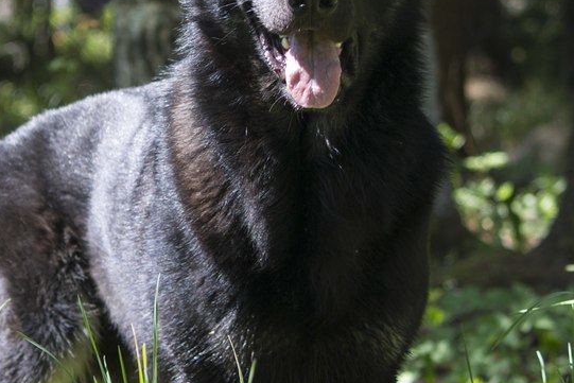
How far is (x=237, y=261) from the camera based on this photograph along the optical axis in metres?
6.06

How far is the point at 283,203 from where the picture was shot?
6189 mm

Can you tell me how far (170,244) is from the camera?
6.28m

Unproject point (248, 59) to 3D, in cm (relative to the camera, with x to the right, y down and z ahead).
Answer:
(-10, -34, 645)

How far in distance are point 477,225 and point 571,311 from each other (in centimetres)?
975

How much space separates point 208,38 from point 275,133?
408mm

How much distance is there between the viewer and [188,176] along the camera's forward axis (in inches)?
251

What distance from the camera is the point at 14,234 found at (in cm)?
800

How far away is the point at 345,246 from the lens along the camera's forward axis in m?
6.08

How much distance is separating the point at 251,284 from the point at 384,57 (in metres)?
0.82

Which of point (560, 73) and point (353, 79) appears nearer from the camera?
point (353, 79)

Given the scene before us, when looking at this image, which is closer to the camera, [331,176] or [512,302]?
[331,176]

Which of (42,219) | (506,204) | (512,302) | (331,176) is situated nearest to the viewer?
(331,176)

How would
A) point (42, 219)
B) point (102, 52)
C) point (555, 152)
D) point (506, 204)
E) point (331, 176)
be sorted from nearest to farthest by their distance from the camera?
point (331, 176)
point (42, 219)
point (506, 204)
point (555, 152)
point (102, 52)

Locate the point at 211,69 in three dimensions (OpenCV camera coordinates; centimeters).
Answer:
(-20, -32, 659)

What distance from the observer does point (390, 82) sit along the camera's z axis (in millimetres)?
6473

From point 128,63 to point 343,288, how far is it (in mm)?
6452

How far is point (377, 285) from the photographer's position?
6.10 m

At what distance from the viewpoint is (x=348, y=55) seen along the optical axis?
6302 millimetres

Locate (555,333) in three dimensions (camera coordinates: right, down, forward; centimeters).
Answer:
(109, 58, 1014)

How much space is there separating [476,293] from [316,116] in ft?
15.4

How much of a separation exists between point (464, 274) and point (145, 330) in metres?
6.03

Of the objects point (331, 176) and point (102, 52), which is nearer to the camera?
point (331, 176)
